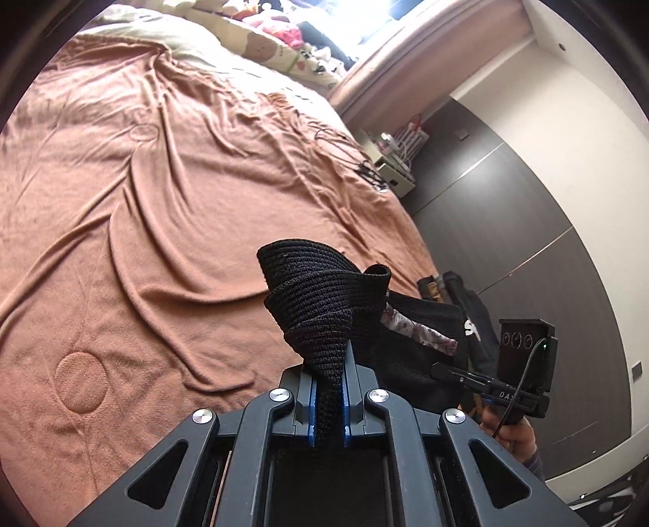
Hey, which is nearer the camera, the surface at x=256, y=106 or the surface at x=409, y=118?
The surface at x=256, y=106

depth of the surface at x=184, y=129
About 33.7cm

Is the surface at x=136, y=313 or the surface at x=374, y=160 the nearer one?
The surface at x=136, y=313

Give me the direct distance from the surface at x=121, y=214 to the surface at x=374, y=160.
About 144.7cm

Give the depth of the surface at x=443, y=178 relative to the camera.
About 150.8cm

